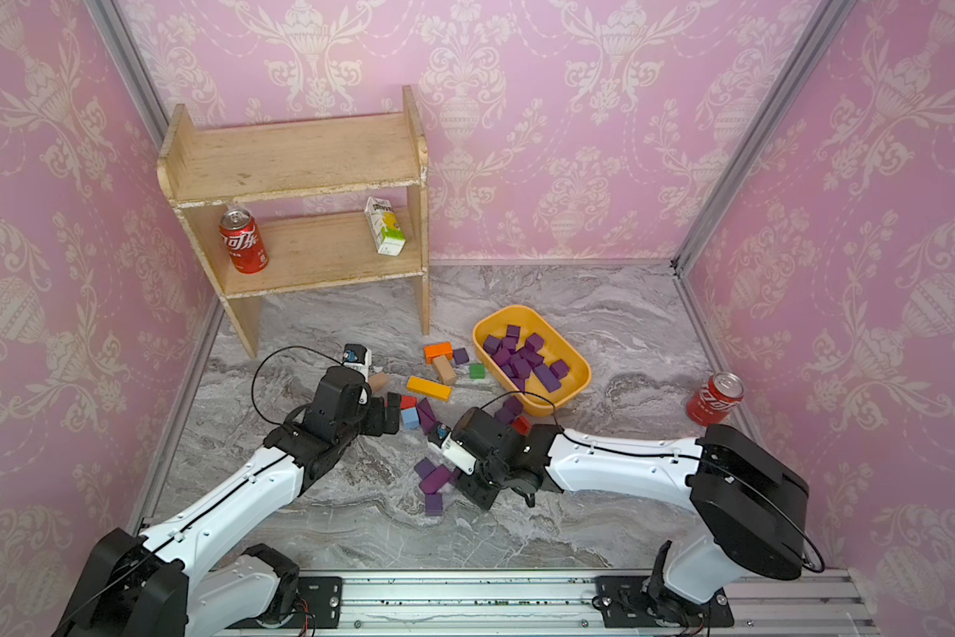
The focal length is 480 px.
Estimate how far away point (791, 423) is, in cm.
91.1
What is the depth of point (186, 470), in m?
0.90
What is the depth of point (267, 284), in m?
0.90
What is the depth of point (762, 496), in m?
0.47
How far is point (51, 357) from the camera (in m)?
0.71
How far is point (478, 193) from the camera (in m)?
1.09
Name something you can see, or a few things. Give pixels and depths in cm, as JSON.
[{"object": "wooden two-tier shelf", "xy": [310, 251], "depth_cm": 96.0}, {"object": "green white juice carton", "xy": [387, 233], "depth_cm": 91.2}, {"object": "tan wood brick upright", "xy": [442, 366], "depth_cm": 101.1}, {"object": "red cola can on shelf", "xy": [246, 248], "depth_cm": 85.8}]
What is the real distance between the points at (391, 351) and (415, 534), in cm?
38.3
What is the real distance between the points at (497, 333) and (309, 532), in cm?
54.8
